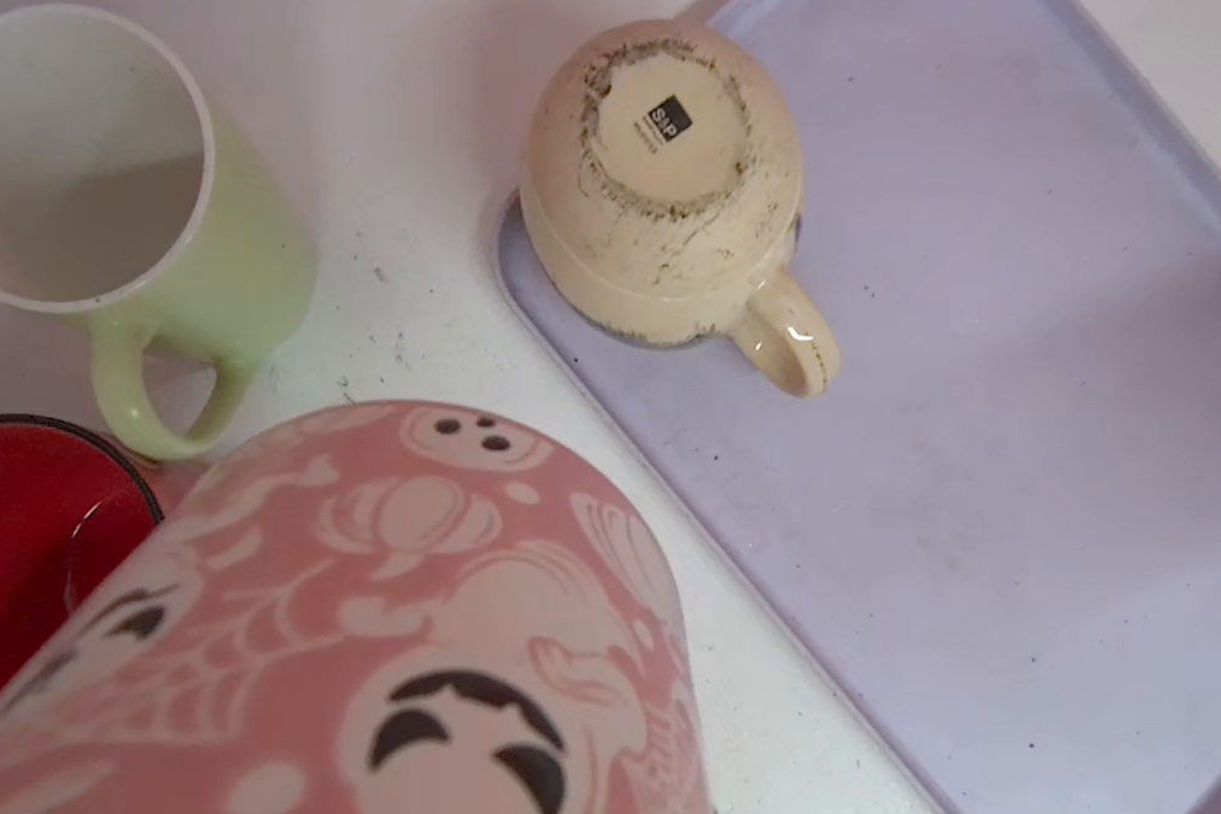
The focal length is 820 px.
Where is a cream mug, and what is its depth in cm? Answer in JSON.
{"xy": [660, 184], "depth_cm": 25.7}
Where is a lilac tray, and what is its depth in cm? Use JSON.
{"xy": [1101, 521], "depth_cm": 35.7}
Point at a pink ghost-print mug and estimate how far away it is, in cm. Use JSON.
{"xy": [276, 747], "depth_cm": 6.0}
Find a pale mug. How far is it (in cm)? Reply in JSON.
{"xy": [162, 276], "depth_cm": 22.9}
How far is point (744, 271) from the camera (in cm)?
27.4
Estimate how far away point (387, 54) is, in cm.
34.3
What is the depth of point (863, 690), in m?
0.342
